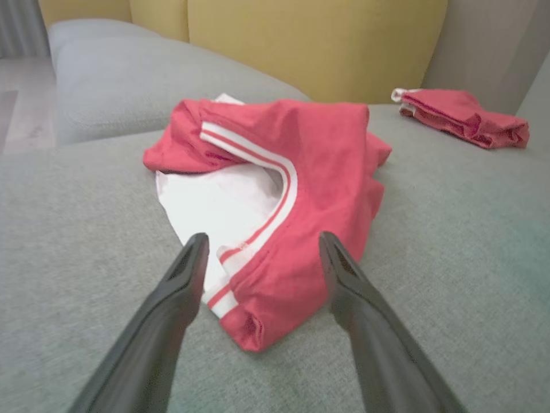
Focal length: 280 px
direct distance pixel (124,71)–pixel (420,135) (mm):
645
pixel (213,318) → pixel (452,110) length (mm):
443
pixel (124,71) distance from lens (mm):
646
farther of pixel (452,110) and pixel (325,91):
pixel (325,91)
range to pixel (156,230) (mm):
179
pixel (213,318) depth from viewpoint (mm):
136
